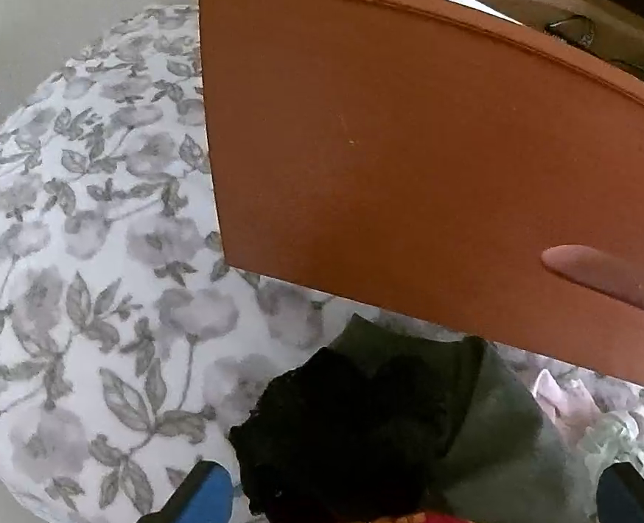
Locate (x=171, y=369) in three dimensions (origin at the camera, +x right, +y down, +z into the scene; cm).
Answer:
(-11.5, 7.6, 32.1)

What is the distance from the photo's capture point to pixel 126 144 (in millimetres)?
462

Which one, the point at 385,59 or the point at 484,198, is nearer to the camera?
the point at 385,59

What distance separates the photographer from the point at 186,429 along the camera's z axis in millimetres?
295

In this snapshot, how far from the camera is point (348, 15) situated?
0.115 m

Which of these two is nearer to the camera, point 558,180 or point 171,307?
point 558,180

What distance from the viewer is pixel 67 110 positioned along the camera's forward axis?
1.657ft

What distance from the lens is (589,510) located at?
0.194 meters

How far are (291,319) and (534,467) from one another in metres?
0.209

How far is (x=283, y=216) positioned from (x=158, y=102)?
0.412 metres

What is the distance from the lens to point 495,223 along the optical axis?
0.513 feet

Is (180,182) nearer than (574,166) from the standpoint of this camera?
No

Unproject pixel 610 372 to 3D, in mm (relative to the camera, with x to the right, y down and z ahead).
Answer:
(155, 57, 204)

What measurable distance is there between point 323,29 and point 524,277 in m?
0.123

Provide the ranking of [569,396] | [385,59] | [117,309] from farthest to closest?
[117,309] > [569,396] > [385,59]

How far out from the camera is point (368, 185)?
163 mm

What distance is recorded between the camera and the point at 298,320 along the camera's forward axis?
0.350 m

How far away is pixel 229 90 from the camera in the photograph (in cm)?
14.6

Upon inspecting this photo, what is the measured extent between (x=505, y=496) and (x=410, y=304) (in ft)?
0.377

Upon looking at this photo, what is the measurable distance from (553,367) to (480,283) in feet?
0.587

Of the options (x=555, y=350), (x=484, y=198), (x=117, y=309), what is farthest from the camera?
(x=117, y=309)

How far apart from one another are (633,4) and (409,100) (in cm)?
34.7

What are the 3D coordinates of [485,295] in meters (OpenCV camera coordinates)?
(0.072, 0.014, 0.190)
